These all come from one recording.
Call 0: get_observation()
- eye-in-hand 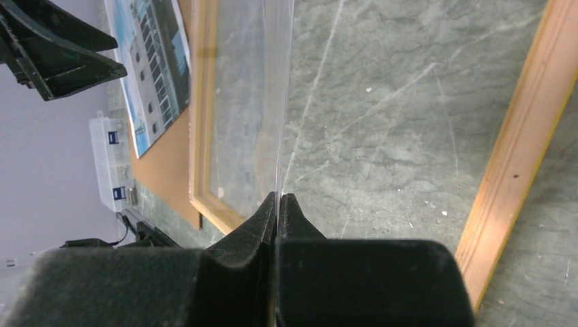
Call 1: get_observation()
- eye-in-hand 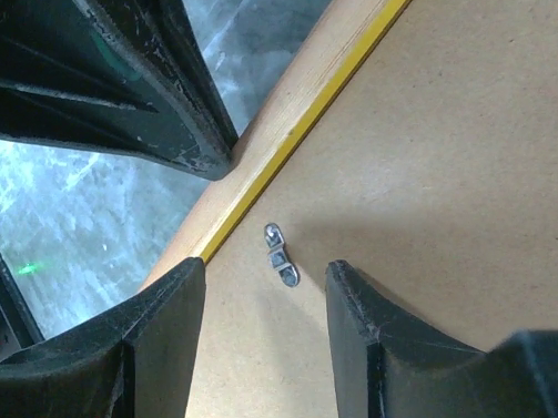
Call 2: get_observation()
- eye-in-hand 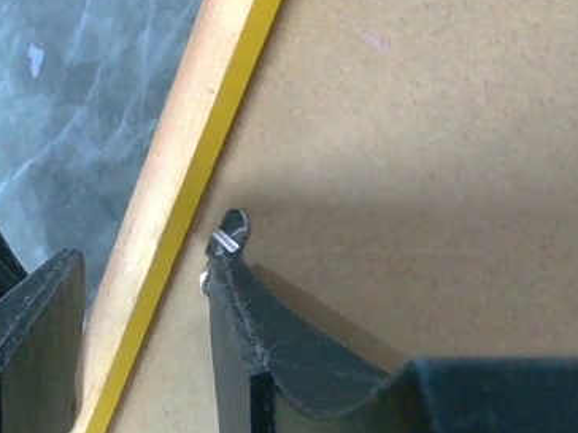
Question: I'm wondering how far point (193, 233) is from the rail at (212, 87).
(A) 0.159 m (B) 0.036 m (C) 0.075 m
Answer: B

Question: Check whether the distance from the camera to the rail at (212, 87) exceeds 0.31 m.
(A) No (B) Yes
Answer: A

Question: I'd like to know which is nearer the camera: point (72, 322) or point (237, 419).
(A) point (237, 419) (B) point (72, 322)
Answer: A

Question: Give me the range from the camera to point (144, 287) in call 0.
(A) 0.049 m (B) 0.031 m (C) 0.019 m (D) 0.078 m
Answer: B

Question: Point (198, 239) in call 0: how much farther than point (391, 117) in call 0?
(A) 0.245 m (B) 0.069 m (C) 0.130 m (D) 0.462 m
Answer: A

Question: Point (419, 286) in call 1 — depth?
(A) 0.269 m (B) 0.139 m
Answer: B

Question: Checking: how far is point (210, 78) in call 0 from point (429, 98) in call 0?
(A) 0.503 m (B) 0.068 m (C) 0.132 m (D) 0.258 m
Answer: D

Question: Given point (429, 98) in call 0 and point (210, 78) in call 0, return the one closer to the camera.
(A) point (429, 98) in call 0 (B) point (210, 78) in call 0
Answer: A

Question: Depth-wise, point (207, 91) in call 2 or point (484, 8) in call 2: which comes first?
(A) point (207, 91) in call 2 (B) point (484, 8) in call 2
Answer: B

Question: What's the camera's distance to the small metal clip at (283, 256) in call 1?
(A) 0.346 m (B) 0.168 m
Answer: B

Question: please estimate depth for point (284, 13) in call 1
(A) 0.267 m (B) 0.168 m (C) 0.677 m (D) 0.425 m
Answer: B

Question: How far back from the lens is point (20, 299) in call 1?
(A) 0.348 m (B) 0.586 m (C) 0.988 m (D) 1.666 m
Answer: A

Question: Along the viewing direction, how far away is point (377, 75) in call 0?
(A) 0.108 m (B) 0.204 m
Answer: B

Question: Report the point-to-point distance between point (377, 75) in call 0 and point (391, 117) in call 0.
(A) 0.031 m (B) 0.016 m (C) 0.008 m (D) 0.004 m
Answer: A

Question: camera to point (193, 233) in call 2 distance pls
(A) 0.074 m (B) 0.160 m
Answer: B

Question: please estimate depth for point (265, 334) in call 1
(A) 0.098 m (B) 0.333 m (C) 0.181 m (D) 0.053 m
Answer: C

